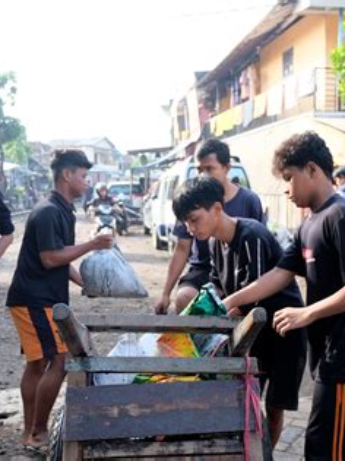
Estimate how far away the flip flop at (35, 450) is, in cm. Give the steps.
Opposite edges: (23, 449), (48, 450)
True size: about 15.0 cm
Apparent size = sqrt((48 - 23)^2 + (450 - 449)^2) = 25 px
Focal length: about 640 px
Distance from the camera = focal length * true size / apparent size = 640 * 15.0 / 25 = 384.0 cm
